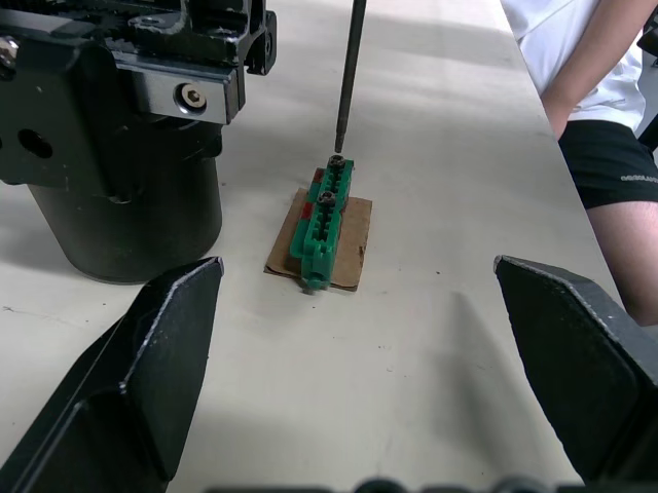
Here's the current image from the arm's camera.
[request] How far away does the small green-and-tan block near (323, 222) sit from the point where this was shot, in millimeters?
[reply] 125 millimeters.
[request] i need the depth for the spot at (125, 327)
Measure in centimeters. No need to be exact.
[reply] 7 centimeters.
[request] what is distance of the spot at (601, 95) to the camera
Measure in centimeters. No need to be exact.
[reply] 73 centimeters.
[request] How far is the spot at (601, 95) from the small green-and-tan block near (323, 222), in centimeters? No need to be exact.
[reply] 83 centimeters.
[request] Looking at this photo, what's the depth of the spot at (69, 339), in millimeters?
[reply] 102 millimeters.
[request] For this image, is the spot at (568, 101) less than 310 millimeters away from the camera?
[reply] Nope.
